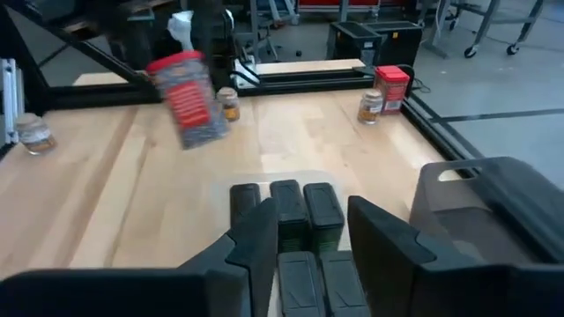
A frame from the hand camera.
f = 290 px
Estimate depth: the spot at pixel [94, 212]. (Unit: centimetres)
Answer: 37.9 cm
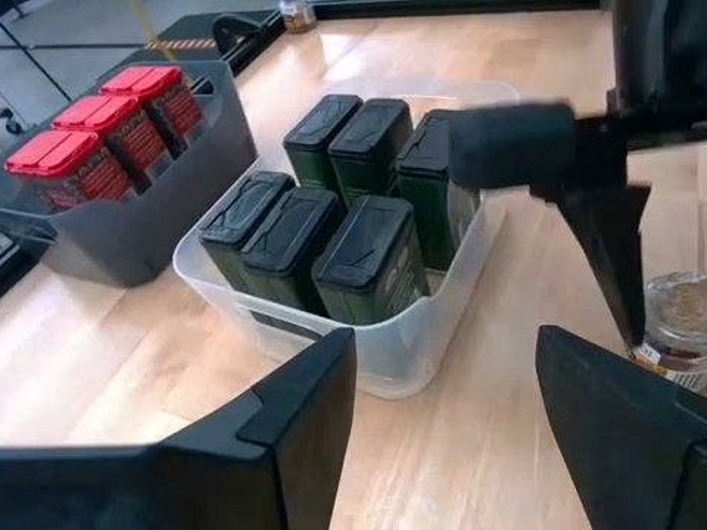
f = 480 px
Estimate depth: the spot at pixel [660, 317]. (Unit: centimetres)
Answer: 19.2 cm
